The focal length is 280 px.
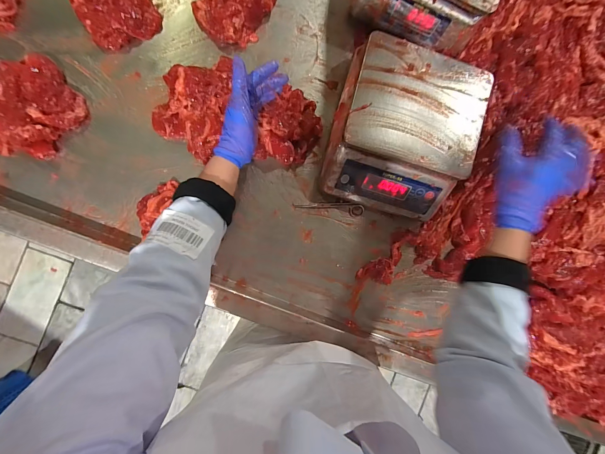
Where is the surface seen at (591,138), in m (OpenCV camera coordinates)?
(0.511, -0.157, 0.499)

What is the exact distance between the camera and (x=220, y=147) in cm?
40.9

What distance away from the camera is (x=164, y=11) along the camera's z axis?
20.20 inches

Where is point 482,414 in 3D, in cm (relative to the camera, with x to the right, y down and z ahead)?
(17.5, 18.3, 27.5)

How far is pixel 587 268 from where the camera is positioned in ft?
1.60

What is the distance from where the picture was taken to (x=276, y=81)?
1.530ft

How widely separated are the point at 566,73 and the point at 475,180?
267 mm

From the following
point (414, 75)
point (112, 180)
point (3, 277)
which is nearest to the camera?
point (414, 75)

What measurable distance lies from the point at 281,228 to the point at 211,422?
1.183 ft

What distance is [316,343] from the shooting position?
17.93 inches

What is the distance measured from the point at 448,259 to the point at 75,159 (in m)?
0.72

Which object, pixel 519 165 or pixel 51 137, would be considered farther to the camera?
pixel 51 137

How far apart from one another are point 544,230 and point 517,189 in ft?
0.68

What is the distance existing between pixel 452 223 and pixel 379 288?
198 mm

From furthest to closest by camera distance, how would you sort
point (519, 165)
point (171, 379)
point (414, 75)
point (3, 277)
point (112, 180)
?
point (3, 277) → point (112, 180) → point (414, 75) → point (519, 165) → point (171, 379)

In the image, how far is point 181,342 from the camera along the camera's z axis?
31.4cm

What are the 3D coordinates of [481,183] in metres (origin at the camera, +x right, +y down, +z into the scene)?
(0.343, -0.084, 0.542)

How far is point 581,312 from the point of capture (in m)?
0.52

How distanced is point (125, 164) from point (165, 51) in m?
0.22

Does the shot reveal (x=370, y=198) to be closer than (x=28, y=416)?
No

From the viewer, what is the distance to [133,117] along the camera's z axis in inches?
19.82

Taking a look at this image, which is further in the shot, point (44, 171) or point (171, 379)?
point (44, 171)

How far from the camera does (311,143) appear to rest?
1.749 feet
